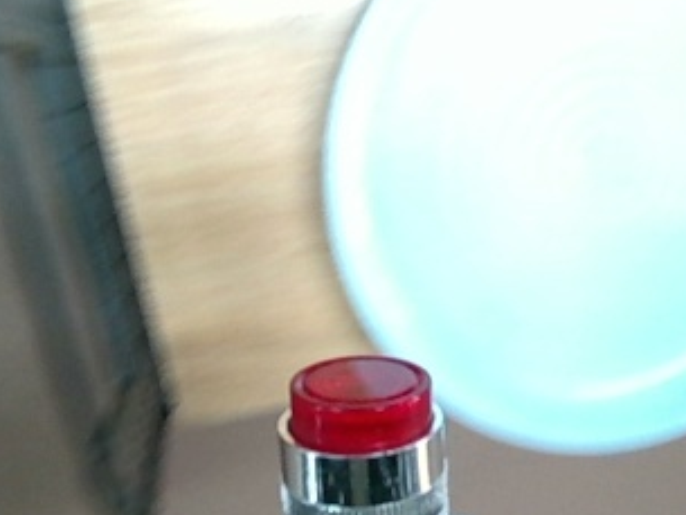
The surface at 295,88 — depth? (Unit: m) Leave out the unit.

0.263

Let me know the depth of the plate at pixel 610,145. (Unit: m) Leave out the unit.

0.281

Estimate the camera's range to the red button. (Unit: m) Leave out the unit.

0.133

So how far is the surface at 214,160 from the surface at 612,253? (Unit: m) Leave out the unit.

0.134

